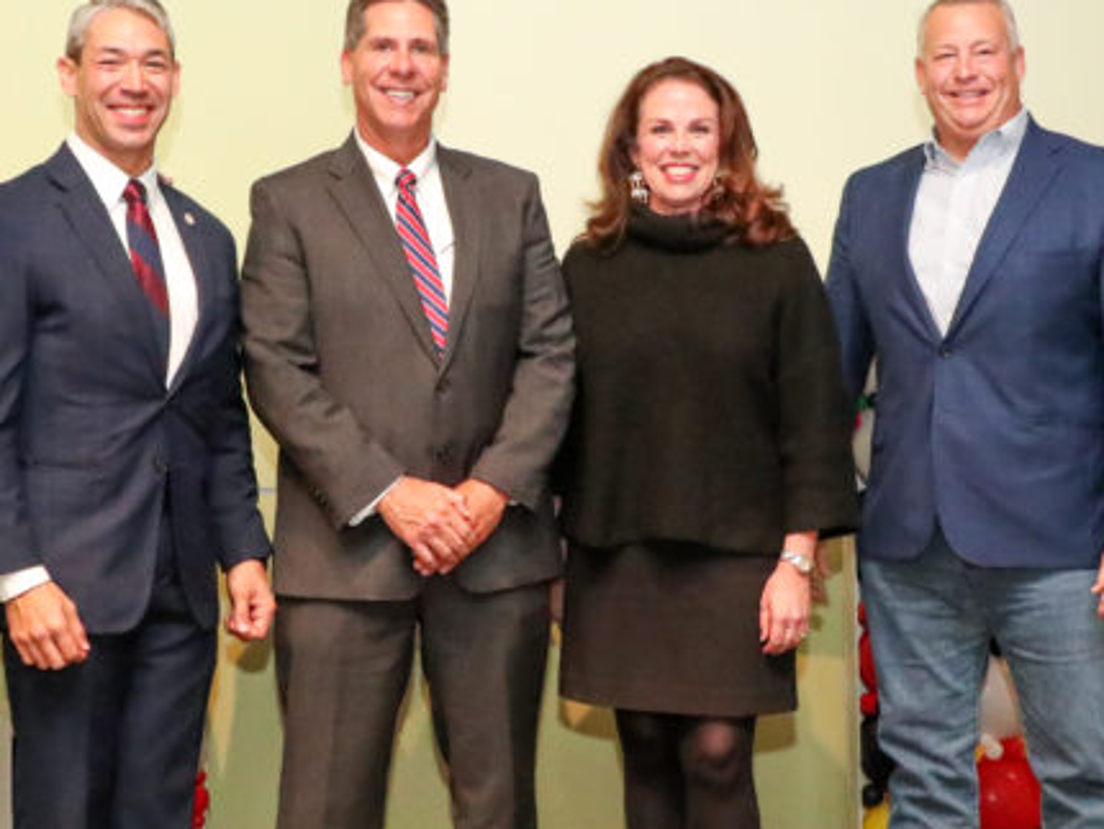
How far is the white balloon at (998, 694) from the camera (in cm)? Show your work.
Endpoints: (1001, 659), (1000, 741)
True span ~ 16.6 cm
Span in pixels = sqrt((1001 - 1000)**2 + (741 - 659)**2) = 82 px
Focal length ~ 1840 px
Distance from the camera = focal length * true span / span in pixels = 1840 * 16.6 / 82 = 372.5 cm
